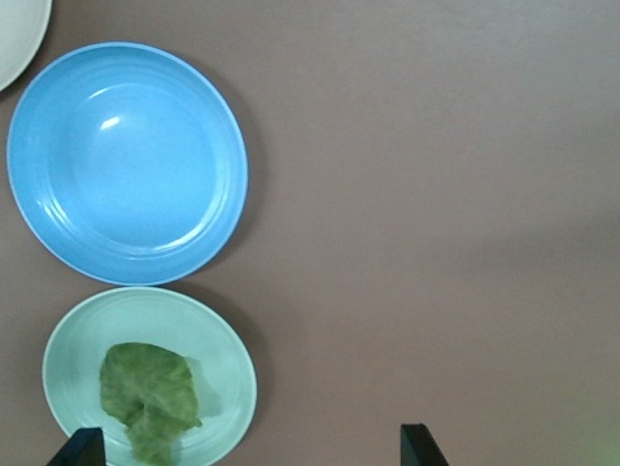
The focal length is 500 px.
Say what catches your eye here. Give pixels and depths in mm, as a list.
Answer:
- lettuce (148,409): 452 mm

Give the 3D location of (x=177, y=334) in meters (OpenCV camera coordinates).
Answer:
(-0.123, 0.093, 0.455)

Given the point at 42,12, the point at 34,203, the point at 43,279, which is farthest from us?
the point at 43,279

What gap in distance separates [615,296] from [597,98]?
0.177 metres

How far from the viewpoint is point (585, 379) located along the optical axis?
480 mm

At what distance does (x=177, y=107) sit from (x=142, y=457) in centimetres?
32.8

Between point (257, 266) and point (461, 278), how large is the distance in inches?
7.17

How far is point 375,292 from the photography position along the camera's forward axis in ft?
1.496

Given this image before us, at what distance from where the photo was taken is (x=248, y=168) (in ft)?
1.400

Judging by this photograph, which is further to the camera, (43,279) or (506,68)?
(43,279)

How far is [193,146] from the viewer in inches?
16.19

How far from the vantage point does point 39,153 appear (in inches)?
15.99

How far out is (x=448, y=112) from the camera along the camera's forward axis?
41.8 cm

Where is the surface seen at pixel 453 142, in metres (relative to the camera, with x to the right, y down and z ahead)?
(0.119, -0.075, 0.424)

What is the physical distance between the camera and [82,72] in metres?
0.391

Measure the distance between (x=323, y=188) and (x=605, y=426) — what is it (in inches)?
14.27

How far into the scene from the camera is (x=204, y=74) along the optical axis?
408 mm

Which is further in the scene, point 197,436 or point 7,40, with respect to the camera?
point 197,436
